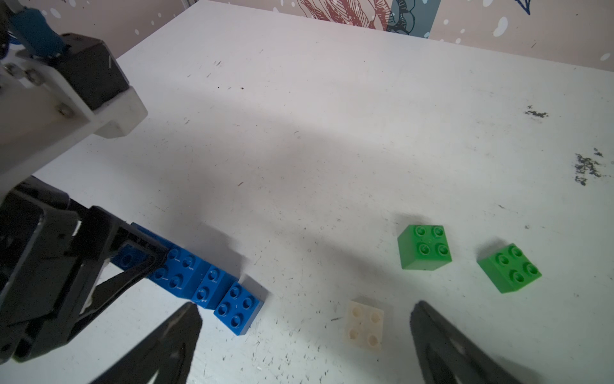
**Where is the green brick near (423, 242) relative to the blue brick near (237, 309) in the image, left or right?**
right

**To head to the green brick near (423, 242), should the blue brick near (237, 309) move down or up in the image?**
up

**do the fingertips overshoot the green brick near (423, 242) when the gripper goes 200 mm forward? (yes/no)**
yes

